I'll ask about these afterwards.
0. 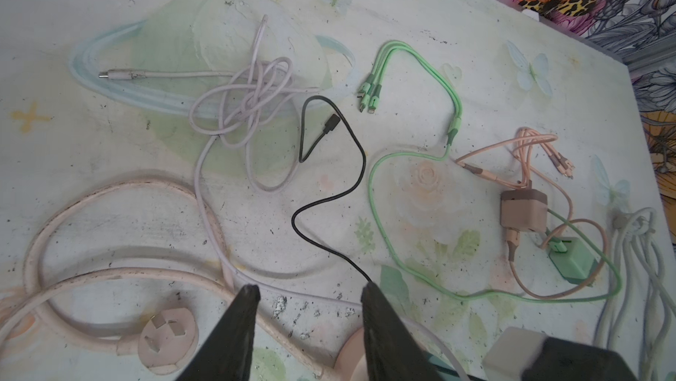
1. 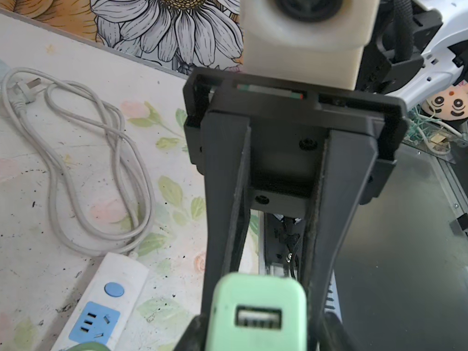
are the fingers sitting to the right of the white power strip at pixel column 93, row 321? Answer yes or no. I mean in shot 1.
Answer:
yes
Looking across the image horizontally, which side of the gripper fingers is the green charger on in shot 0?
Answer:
right
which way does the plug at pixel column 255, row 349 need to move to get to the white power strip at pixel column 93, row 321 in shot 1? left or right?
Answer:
left
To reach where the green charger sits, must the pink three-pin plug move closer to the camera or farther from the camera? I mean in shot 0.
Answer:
farther
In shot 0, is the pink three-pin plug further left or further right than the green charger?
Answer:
left
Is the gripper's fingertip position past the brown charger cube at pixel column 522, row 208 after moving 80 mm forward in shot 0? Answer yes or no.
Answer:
no
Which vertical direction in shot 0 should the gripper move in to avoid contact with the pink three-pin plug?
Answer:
up
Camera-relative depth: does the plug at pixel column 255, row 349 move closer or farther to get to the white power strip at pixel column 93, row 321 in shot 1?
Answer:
farther
